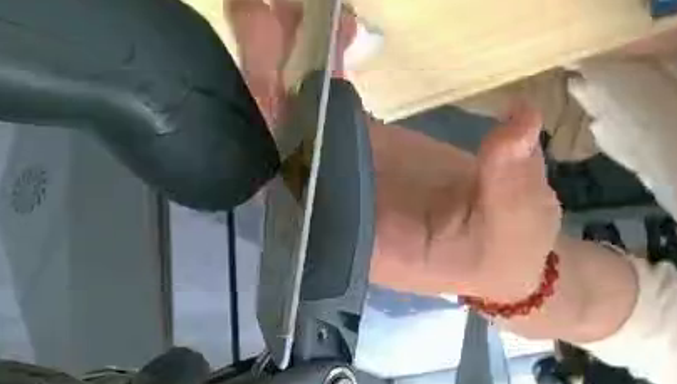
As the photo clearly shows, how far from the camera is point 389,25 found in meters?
0.567

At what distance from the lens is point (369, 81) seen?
2.073 ft

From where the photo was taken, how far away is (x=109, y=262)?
50.06 inches

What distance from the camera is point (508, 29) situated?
591mm

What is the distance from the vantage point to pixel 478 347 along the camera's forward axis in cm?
374.3

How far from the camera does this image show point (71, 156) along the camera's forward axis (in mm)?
1242

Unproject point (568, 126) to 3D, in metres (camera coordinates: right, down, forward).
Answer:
(0.304, -0.085, 1.013)

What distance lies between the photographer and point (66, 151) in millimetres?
1244

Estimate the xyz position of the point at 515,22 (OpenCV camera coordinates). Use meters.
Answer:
(0.134, -0.130, 0.587)

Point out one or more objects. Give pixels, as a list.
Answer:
- card [307,148]

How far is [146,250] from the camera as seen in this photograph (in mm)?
1409
